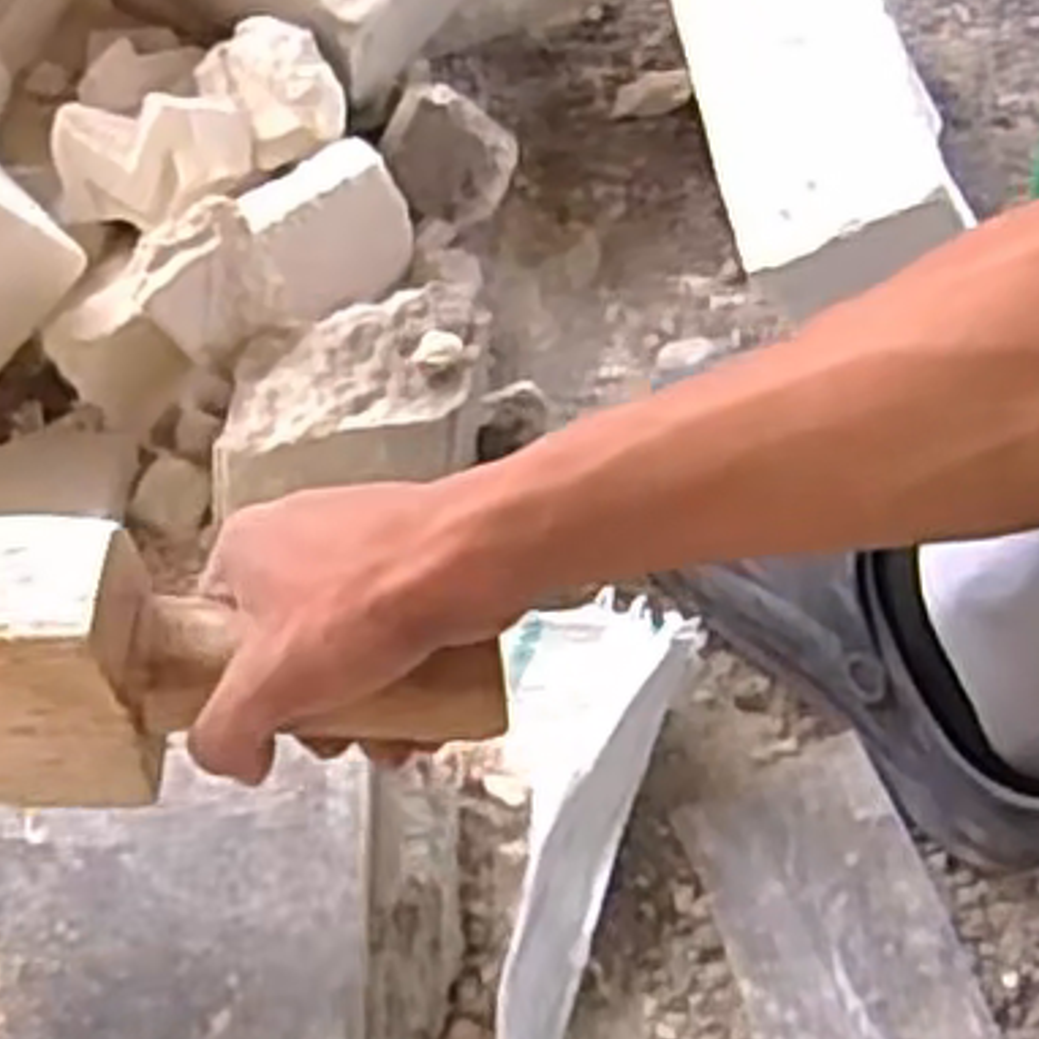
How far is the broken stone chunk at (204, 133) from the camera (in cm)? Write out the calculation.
Endpoints: (55, 198), (333, 69)
Actual size ≈ 14.6 cm
Size in the image = √((333 − 55)² + (198 − 69)²) = 306 px
Focal length ≈ 1690 px
Distance = focal length × actual size ÷ size in the image = 1690 × 14.6 ÷ 306 = 80.6 cm
